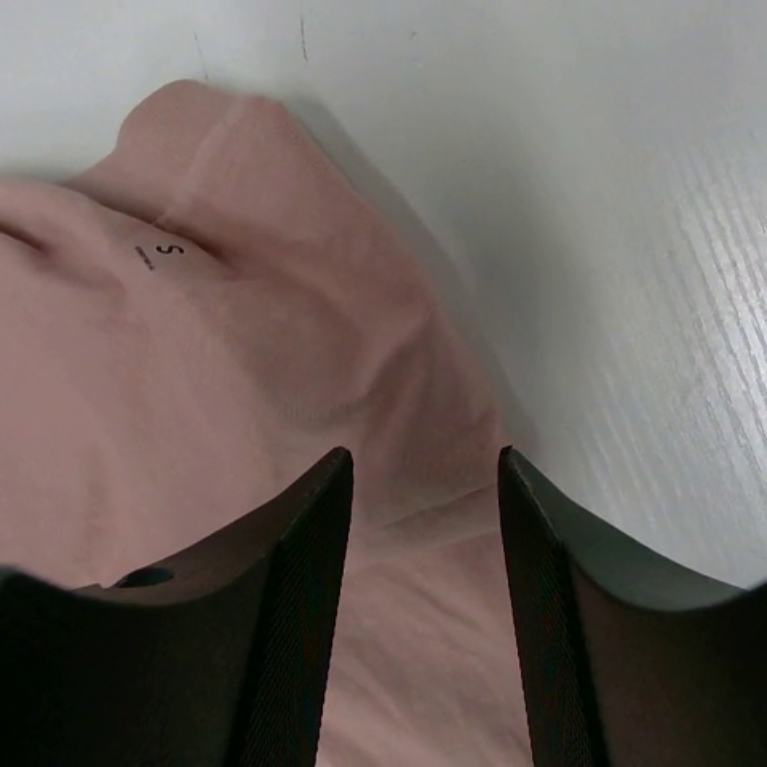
the pink cloth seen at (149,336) z distance from camera	18.9 centimetres.
lateral correction for the pink cloth	Left 8.5 centimetres.
